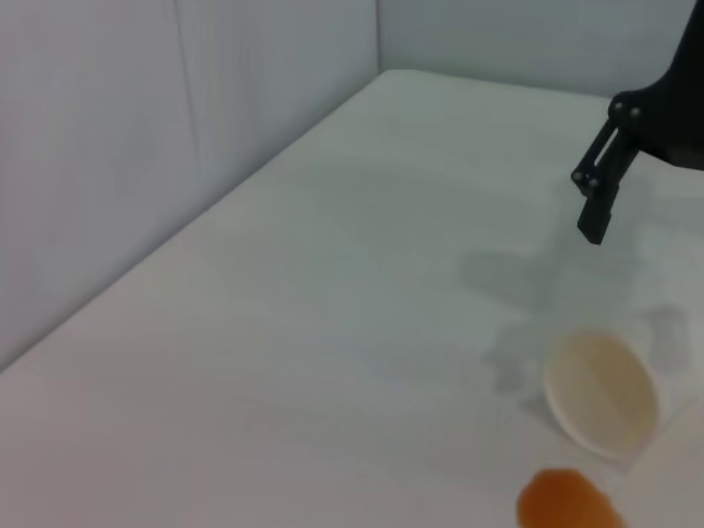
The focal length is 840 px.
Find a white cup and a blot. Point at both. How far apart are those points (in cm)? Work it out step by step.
White cup: pixel (618, 384), depth ≈ 46.1 cm
Blot: pixel (563, 510), depth ≈ 41.5 cm
Gap in the image plane ≈ 6.5 cm
Depth gap = 46.1 - 41.5 = 4.6 cm
Distance = sqrt(gap in the image plane^2 + depth gap^2) = sqrt(6.5^2 + 4.6^2) = 8.0 cm
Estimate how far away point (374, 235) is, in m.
0.637
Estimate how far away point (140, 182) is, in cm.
57.7
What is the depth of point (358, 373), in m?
0.496
